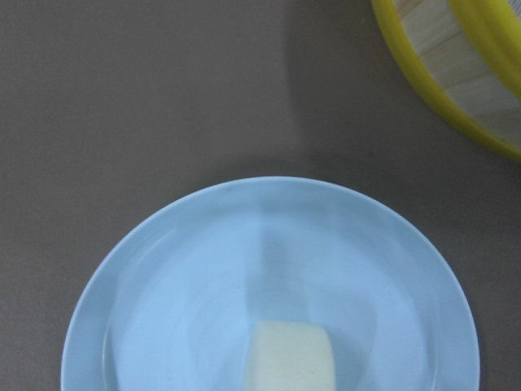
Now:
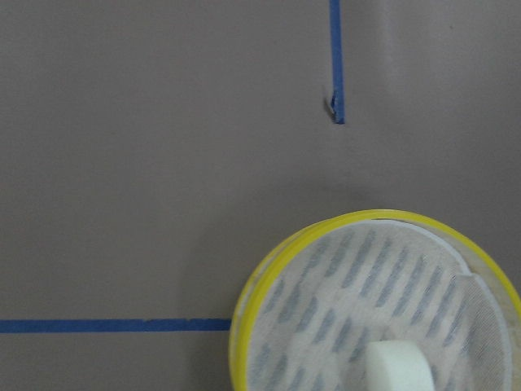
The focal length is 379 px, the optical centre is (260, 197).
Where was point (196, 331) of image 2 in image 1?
out of view
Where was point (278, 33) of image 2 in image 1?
out of view
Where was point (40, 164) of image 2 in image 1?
out of view
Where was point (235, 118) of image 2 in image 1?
out of view
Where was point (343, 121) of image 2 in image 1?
out of view
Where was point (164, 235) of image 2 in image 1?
out of view
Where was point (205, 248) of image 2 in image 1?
out of view
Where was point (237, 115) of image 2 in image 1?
out of view
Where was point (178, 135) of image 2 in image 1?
out of view
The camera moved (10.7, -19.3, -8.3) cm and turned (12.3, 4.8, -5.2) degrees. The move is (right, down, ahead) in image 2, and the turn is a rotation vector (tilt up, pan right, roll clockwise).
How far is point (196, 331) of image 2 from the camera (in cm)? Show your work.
Match in image 1: out of view, so can't triangulate
Estimated depth ≈ 28.8 cm
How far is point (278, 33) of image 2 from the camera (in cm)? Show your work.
Match in image 1: out of view, so can't triangulate
Estimated depth ≈ 32.8 cm
